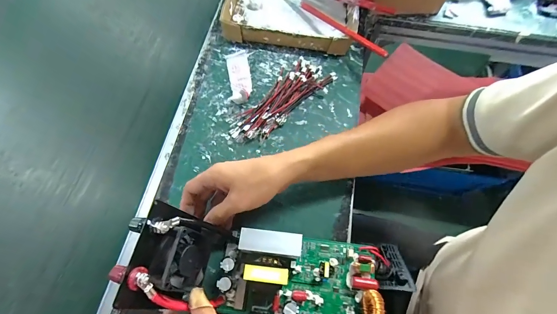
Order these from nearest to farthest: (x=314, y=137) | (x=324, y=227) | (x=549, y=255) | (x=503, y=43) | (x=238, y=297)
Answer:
(x=549, y=255) < (x=238, y=297) < (x=324, y=227) < (x=314, y=137) < (x=503, y=43)

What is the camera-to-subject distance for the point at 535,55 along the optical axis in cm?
54.0

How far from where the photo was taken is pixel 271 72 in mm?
456

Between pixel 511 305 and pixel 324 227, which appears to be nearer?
pixel 511 305

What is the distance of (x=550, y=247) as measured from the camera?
221 mm

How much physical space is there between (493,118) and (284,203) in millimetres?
254

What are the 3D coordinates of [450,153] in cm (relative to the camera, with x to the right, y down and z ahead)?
(23.1, -0.4, 35.8)

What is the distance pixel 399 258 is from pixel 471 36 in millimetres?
441

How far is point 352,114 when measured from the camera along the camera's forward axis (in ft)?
1.40

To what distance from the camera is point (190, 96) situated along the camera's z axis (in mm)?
435

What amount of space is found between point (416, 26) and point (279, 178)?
1.459 feet

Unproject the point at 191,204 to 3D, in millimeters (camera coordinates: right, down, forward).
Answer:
(-106, 57, 325)

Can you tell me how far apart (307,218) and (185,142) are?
0.21 meters

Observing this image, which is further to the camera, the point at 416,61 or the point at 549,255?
the point at 416,61

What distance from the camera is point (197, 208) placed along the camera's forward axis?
0.33m

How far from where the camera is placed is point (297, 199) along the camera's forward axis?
37.1cm

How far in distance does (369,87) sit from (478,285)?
825 mm

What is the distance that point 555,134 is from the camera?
244 millimetres

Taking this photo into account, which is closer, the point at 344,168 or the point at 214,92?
the point at 344,168

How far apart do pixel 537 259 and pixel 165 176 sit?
0.42 m

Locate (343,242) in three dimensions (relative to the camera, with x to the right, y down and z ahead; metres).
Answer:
(0.084, 0.111, 0.346)

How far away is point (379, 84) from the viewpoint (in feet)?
3.31

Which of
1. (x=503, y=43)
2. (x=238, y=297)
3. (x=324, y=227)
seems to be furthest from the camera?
(x=503, y=43)
